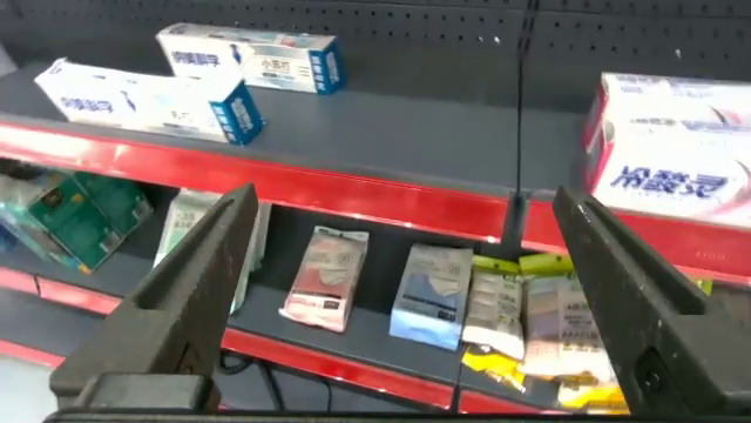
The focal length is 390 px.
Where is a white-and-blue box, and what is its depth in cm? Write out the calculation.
Position in the image: (434, 287)
Edges: (422, 342), (440, 247)
Apparent size = sqrt((440 - 422)**2 + (342 - 247)**2) = 97 px
Real size ~ 18.3 cm
Distance = focal length * real size / apparent size = 390 * 18.3 / 97 = 73.6 cm
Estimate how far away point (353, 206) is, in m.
0.346
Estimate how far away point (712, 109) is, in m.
0.294
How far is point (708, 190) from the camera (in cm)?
26.7
